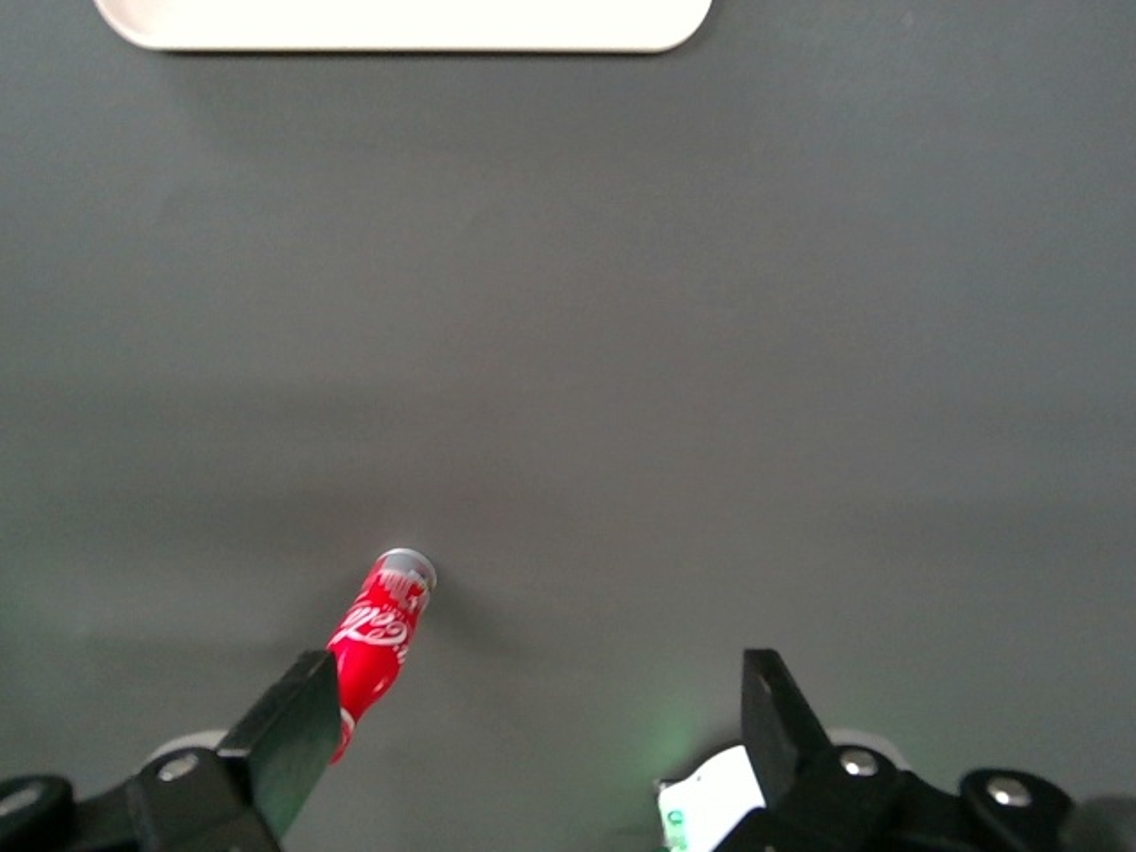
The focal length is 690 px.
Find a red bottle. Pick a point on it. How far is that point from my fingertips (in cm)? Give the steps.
Where the fingertips would meet: pixel (533, 662), depth ≈ 15.5 cm
Red bottle: pixel (368, 643), depth ≈ 46.1 cm
Ahead = object depth − fingertip depth = 46.1 − 15.5 = 30.6 cm
Right of the fingertips ≈ -13.1 cm
Down from the fingertips ≈ 9.3 cm
Total distance = √(ahead² + right² + down²) = √(30.6² + (-13.1)² + 9.3²) = 34.6 cm
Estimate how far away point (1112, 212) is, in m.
0.46
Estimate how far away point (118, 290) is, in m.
0.49
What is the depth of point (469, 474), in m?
0.54
